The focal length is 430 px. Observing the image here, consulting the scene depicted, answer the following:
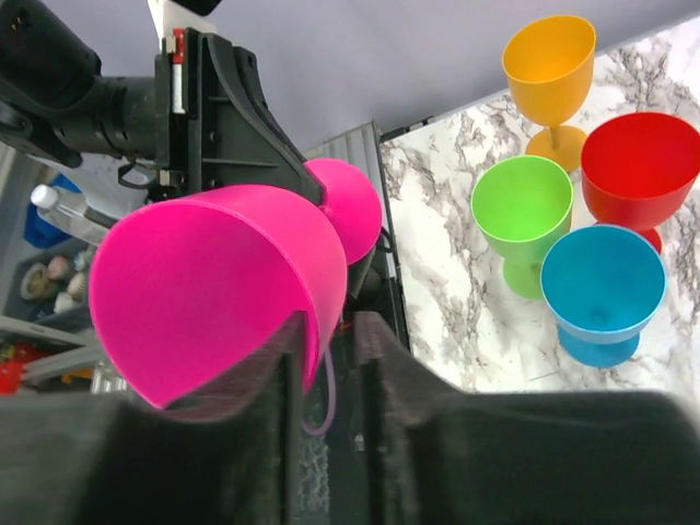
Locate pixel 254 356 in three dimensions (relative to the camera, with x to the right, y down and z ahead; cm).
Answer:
(-2.3, 2.1, 10.1)

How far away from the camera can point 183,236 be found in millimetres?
164

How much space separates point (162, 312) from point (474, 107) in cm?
58.0

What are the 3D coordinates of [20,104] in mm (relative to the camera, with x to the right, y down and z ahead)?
(-228, -110, 293)

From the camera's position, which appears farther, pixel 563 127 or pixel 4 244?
pixel 4 244

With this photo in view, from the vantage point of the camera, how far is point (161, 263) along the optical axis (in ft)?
0.535

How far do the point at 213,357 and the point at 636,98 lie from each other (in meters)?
0.584

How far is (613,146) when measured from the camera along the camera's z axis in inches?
14.50

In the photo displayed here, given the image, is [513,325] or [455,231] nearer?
[513,325]

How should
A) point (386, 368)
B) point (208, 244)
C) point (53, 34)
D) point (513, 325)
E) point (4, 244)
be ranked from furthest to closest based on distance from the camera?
point (4, 244), point (513, 325), point (53, 34), point (208, 244), point (386, 368)

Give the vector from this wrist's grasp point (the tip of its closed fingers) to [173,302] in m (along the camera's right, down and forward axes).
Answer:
(-0.065, -0.003, 0.024)

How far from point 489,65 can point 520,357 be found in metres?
0.414

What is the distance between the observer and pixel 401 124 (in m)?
0.712

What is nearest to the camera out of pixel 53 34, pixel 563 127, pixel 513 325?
pixel 53 34

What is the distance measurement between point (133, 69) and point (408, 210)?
16.88 inches

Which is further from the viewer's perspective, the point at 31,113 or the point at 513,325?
the point at 513,325

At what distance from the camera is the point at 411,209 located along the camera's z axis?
0.608 metres

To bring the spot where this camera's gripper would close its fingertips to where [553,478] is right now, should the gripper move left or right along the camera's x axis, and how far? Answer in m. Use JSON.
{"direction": "right", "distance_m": 0.021}

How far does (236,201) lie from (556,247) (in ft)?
0.927

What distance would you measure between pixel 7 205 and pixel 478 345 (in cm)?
268.0

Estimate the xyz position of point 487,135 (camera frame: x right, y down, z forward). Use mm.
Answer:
(189, -181, 599)

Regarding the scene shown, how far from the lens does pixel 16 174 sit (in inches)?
91.31

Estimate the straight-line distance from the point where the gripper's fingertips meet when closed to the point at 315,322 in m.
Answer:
0.020

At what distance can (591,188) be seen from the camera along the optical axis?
1.131 ft

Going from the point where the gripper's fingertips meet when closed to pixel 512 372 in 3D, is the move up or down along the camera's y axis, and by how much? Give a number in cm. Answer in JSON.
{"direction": "down", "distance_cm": 10.0}

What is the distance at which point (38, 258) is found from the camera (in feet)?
7.450

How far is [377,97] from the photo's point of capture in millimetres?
662
